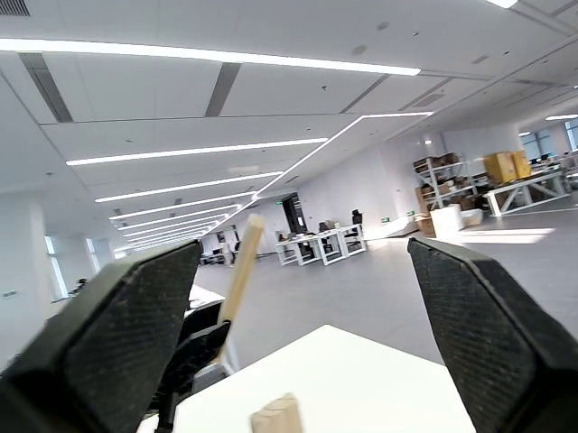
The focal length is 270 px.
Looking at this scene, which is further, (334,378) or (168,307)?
(334,378)

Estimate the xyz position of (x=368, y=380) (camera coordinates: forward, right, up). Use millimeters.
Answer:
(586, 143, -320)

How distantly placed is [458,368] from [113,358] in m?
0.086

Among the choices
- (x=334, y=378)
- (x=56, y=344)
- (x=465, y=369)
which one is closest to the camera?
(x=56, y=344)

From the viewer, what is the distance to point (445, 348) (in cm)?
8.0

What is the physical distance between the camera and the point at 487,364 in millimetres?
63

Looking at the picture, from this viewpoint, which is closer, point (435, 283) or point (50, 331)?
point (50, 331)

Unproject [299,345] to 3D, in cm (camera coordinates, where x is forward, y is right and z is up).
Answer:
(84.1, -0.4, -35.6)

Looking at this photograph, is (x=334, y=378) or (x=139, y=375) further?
(x=334, y=378)

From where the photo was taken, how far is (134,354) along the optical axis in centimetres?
6.7

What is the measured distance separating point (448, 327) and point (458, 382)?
0.014 meters

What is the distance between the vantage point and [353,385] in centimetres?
58.0

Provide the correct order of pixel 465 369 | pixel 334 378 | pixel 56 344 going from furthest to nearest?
1. pixel 334 378
2. pixel 465 369
3. pixel 56 344

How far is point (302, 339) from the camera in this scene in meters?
0.877

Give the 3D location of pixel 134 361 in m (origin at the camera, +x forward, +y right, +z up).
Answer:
(0.067, -0.041, -0.032)

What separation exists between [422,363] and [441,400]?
0.383 ft

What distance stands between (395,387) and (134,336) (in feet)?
1.946

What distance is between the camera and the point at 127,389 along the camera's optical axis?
66mm

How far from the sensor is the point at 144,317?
7.0 centimetres

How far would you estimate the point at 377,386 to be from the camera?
1.827 feet

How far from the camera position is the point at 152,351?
0.240ft
